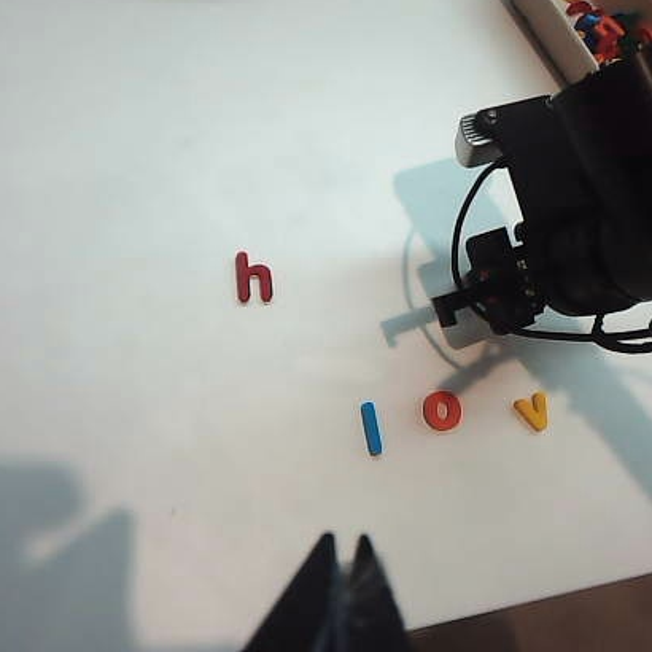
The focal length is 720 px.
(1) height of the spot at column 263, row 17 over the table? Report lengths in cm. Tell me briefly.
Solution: Relative to the table, the height of the spot at column 263, row 17 is 0.0 cm.
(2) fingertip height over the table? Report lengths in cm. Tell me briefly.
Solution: To bring its tips level with the table, the hand must descend 33.0 cm.
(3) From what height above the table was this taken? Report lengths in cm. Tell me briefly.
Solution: The camera is 42.9 cm above the table.
